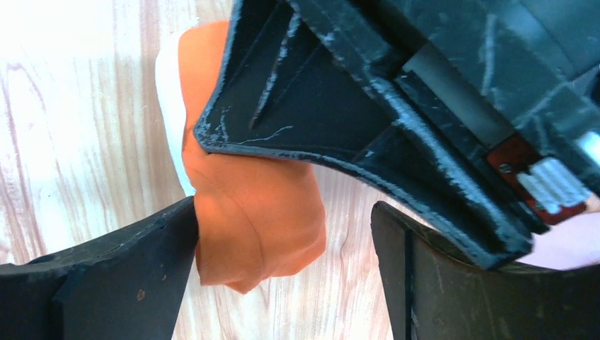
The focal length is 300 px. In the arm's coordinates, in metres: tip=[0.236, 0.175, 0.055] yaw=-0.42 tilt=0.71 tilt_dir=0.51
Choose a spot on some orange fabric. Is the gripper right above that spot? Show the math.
Orange fabric: pixel (257, 198)
Going straight down, the gripper lands at: (284, 204)
Error right in the picture ≈ -0.018 m
Error up in the picture ≈ 0.014 m
Picture right, in the arm's axes = (cos(yaw), sin(yaw)) = (cos(-0.42), sin(-0.42)) = (0.913, -0.408)
Picture up, in the arm's axes = (-sin(yaw), cos(yaw)) = (0.408, 0.913)
Move = error right * picture right + error up * picture up = -0.018 * (0.913, -0.408) + 0.014 * (0.408, 0.913) = (-0.011, 0.020) m
Goal = tip + move = (0.236, 0.175) + (-0.011, 0.020) = (0.225, 0.195) m
Length of the move = sqrt((-0.011)^2 + 0.020^2) = 0.023 m
Lined up (within 0.02 m)? 0.023 >= 0.02, so no
